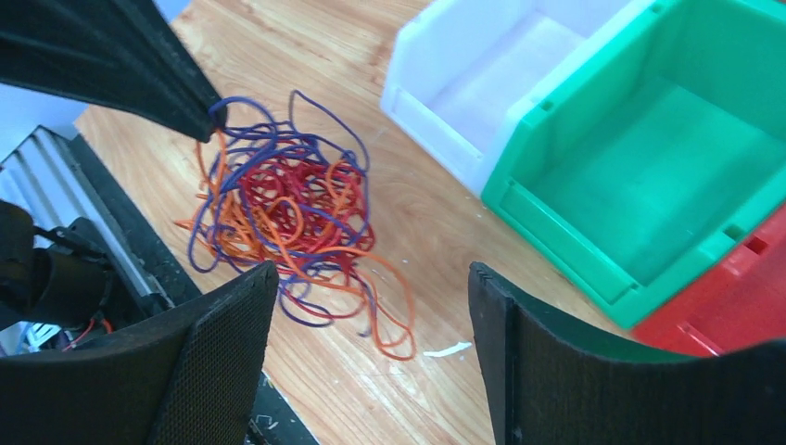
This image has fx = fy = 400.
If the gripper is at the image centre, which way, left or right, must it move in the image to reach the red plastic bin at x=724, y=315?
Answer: Right.
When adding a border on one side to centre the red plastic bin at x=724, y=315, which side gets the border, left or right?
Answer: Right.
